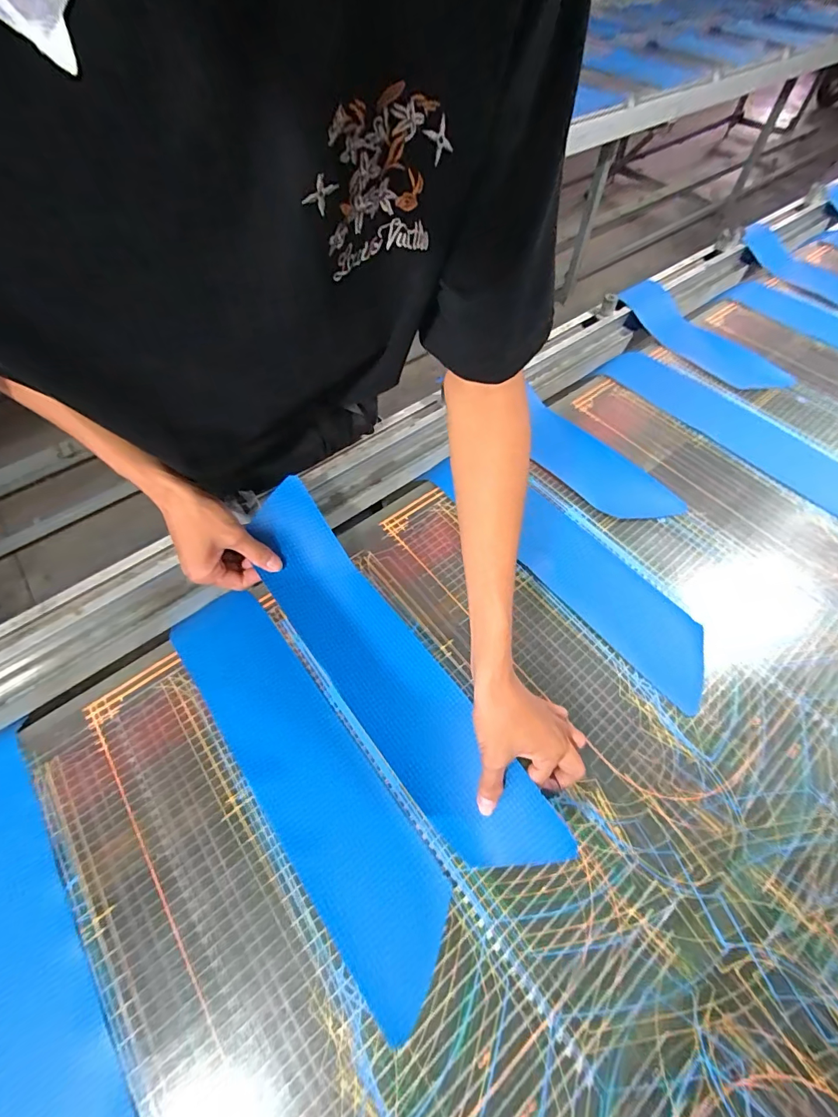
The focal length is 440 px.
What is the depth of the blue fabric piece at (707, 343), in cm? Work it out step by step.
Edge pixels: (624, 289), (766, 388)
True size ~ 31.6 cm
Size in the image = sqrt((766 - 624)**2 + (388 - 289)**2) = 173 px
Depth = focal length * true size / size in the image = 440 * 31.6 / 173 = 80.4 cm
